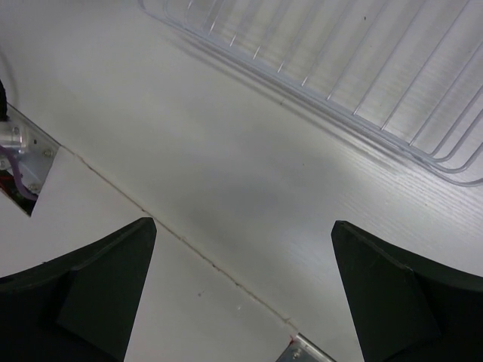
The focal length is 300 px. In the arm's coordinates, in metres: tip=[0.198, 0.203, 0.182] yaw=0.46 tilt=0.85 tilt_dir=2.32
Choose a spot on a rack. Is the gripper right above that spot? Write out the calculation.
Rack: pixel (389, 68)
Going straight down, the gripper lands at: (296, 194)
Error right in the picture ≈ 0.094 m
Error up in the picture ≈ 0.129 m
Picture right, in the arm's axes = (cos(yaw), sin(yaw)) = (cos(0.46), sin(0.46)) = (0.896, 0.444)
Picture up, in the arm's axes = (-sin(yaw), cos(yaw)) = (-0.444, 0.896)
Move = error right × picture right + error up × picture up = 0.094 × (0.896, 0.444) + 0.129 × (-0.444, 0.896) = (0.027, 0.157) m
Goal = tip + move = (0.198, 0.203) + (0.027, 0.157) = (0.225, 0.360) m
Length of the move = √(0.027² + 0.157²) = 0.159 m
Lined up (within 0.02 m)? 0.159 ≥ 0.02, so no
